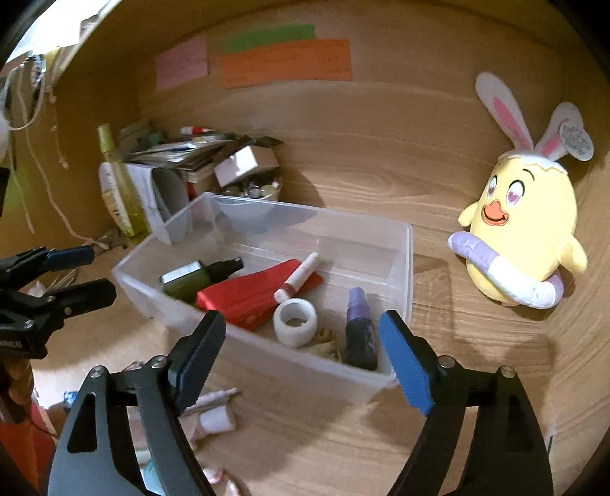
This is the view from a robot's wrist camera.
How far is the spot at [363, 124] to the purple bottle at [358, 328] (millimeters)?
approximately 260mm

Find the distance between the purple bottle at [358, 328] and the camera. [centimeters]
approximately 18.5cm

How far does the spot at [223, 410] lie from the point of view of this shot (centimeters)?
approximately 14.0cm

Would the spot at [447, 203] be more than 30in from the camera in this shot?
nope

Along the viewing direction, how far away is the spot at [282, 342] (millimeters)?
approximately 199mm

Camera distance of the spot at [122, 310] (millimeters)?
approximately 236mm

